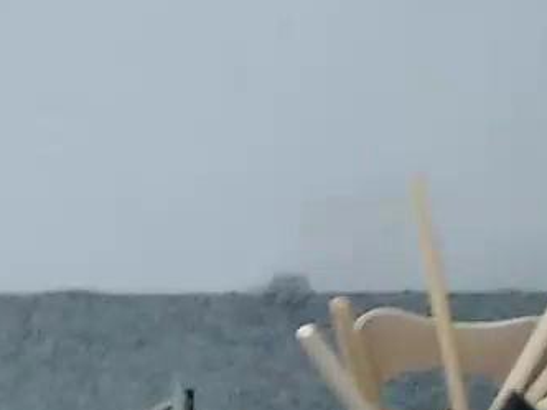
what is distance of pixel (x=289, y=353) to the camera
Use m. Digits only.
0.416

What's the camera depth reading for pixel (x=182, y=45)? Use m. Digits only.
0.411

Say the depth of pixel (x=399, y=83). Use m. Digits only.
0.427

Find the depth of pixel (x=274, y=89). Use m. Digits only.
0.427

